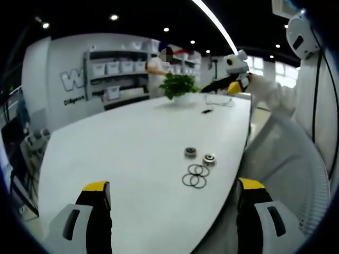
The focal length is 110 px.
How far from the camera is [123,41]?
7.076 feet

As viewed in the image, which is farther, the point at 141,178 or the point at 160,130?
the point at 160,130

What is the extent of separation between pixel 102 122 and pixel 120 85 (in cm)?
222.9

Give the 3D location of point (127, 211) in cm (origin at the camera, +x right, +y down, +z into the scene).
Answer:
(-9.4, 17.6, 18.1)

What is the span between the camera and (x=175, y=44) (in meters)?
3.36

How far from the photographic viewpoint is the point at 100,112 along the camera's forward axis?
42.80 inches

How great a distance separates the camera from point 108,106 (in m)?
2.38

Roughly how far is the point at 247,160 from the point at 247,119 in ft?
1.64

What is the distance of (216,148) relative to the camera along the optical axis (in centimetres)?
39.3

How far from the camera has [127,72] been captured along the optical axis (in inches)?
78.82

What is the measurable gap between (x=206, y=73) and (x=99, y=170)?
5.60 m

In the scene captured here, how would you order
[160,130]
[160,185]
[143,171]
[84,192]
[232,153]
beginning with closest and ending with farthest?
[84,192] < [160,185] < [143,171] < [232,153] < [160,130]

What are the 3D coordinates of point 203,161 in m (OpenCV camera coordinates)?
(0.097, 0.097, 0.321)

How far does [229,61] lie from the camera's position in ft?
0.90

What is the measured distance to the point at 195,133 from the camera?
51.1 centimetres

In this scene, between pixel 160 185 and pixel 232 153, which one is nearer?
pixel 160 185

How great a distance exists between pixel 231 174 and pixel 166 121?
0.48 meters

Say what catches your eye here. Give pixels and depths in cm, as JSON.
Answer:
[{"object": "wheels", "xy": [190, 152], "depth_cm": 35.0}]
